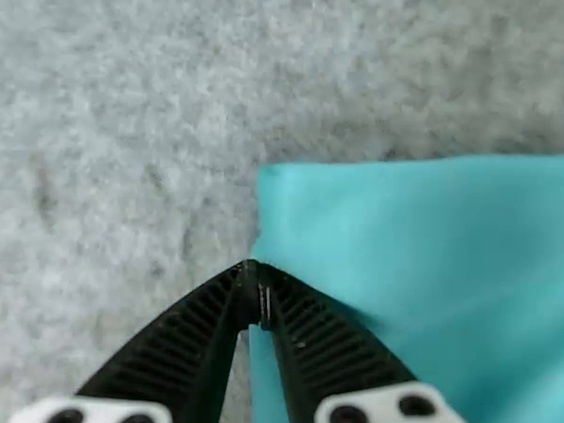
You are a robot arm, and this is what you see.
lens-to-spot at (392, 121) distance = 121 millimetres
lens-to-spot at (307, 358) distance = 91 millimetres
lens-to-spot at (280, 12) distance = 109 millimetres
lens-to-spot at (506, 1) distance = 114 millimetres
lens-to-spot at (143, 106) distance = 113 millimetres
